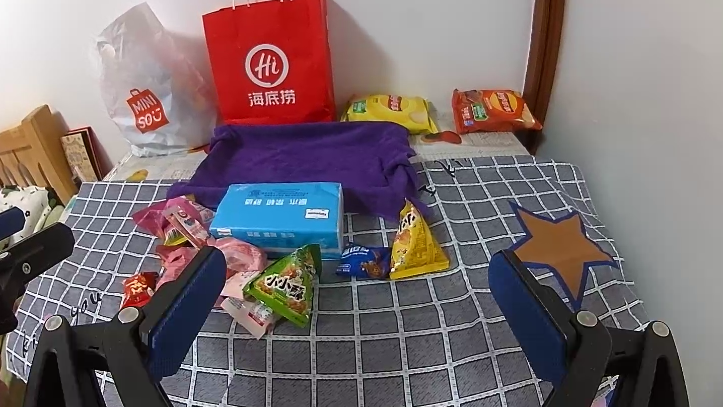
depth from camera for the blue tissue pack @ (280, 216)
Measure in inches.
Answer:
13.5 in, roughly.
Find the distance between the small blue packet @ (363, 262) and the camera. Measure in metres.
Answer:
Around 0.338 m.
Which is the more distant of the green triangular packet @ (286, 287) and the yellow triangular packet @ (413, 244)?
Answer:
The yellow triangular packet is deeper.
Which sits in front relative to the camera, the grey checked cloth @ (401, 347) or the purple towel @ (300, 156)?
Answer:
The grey checked cloth, I think.
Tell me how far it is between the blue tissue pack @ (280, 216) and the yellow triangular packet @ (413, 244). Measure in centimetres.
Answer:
15.2 cm
